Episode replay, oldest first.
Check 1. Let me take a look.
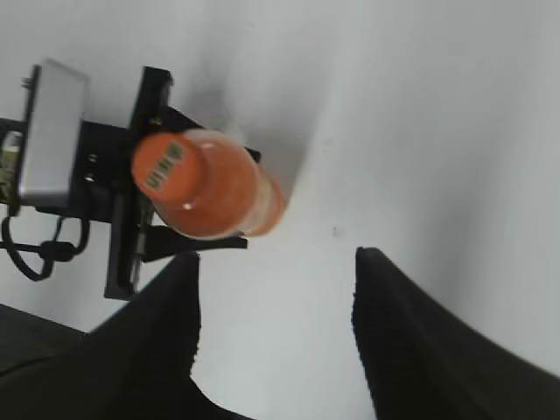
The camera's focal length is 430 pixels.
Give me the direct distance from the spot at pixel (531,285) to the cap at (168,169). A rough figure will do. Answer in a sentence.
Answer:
The Euclidean distance from the spot at pixel (531,285) to the cap at (168,169) measures 14 inches.
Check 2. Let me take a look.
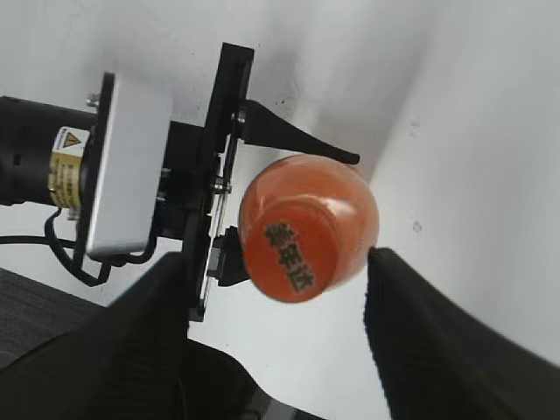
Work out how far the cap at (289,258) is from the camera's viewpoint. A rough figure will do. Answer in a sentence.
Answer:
The distance from the camera to the cap at (289,258) is 5 inches.
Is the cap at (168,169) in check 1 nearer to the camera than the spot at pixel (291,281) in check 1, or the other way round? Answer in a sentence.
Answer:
Looking at the spot at pixel (291,281) in check 1 and the cap at (168,169) in check 1, what sits nearer the lens is the cap at (168,169) in check 1.
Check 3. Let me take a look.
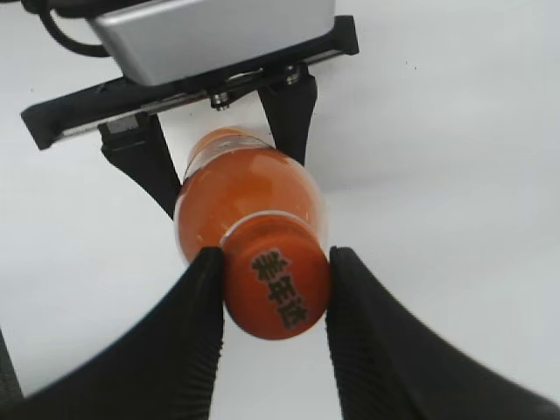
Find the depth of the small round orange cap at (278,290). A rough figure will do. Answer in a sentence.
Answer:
The small round orange cap at (278,290) lies at roughly 4 inches from the camera.
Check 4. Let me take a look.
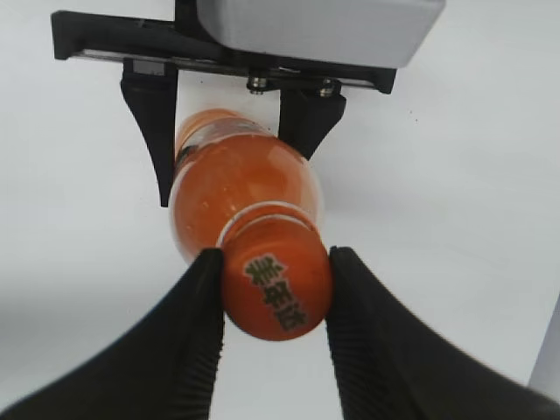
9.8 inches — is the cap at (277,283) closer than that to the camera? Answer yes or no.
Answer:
yes
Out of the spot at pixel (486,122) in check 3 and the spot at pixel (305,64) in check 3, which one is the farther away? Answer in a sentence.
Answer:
Between the spot at pixel (486,122) in check 3 and the spot at pixel (305,64) in check 3, the more distant from the lens is the spot at pixel (486,122) in check 3.
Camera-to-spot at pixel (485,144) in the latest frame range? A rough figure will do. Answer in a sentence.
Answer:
The spot at pixel (485,144) in the latest frame appears at a camera distance of 16 inches.
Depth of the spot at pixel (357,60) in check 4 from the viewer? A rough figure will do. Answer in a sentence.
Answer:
The estimated depth of the spot at pixel (357,60) in check 4 from the camera is 5 inches.
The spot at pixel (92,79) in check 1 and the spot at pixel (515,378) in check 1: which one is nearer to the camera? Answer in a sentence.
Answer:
Measured from the camera, the closer of the spot at pixel (92,79) in check 1 and the spot at pixel (515,378) in check 1 is the spot at pixel (515,378) in check 1.
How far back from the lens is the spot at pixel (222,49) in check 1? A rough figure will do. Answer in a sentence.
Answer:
Looking through the camera, the spot at pixel (222,49) in check 1 is about 17 inches away.
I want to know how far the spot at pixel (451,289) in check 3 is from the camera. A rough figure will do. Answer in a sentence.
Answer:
The estimated depth of the spot at pixel (451,289) in check 3 from the camera is 16 inches.
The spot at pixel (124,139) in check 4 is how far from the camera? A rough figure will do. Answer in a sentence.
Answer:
The spot at pixel (124,139) in check 4 appears at a camera distance of 13 inches.
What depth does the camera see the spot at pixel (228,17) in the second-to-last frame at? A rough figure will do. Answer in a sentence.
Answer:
The spot at pixel (228,17) in the second-to-last frame appears at a camera distance of 5 inches.
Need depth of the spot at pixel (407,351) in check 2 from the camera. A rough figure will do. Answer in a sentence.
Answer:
The spot at pixel (407,351) in check 2 has a depth from the camera of 3 inches.
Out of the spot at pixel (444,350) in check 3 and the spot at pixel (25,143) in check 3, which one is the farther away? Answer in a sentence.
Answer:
Ranking the spot at pixel (444,350) in check 3 and the spot at pixel (25,143) in check 3 by depth, the farther comes out as the spot at pixel (25,143) in check 3.
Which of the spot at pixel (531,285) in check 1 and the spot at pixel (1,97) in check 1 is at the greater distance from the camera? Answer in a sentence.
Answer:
Out of the spot at pixel (531,285) in check 1 and the spot at pixel (1,97) in check 1, the one further from the camera is the spot at pixel (1,97) in check 1.
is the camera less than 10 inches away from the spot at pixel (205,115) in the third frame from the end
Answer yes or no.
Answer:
no
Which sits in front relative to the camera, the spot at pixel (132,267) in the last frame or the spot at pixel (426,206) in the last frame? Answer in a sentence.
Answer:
Of the spot at pixel (132,267) in the last frame and the spot at pixel (426,206) in the last frame, the shallower in depth is the spot at pixel (132,267) in the last frame.
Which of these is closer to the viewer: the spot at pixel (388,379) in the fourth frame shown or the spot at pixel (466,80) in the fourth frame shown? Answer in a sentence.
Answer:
Of the spot at pixel (388,379) in the fourth frame shown and the spot at pixel (466,80) in the fourth frame shown, nearest the camera position is the spot at pixel (388,379) in the fourth frame shown.
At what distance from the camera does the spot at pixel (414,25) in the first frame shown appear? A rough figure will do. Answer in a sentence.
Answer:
The depth of the spot at pixel (414,25) in the first frame shown is 16 inches.
